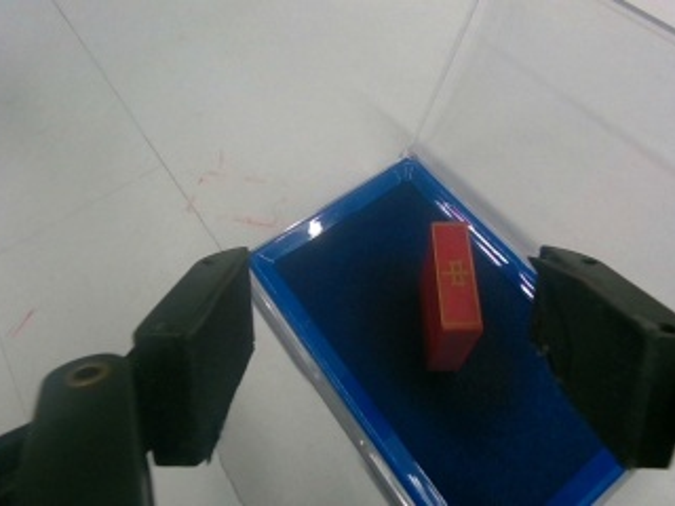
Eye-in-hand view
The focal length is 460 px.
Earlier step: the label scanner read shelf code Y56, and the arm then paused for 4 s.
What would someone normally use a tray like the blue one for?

holding small items

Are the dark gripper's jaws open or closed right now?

open

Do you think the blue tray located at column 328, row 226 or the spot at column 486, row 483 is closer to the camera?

Looking at the blue tray located at column 328, row 226 and the spot at column 486, row 483, what sits nearer the lens is the spot at column 486, row 483.

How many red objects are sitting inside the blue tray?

one

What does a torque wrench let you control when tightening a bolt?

how tight it gets

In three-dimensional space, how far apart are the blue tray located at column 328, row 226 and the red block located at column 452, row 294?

The actual distance between the blue tray located at column 328, row 226 and the red block located at column 452, row 294 is close to 2.8 in.

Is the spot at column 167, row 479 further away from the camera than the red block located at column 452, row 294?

yep

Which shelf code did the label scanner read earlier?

Y56

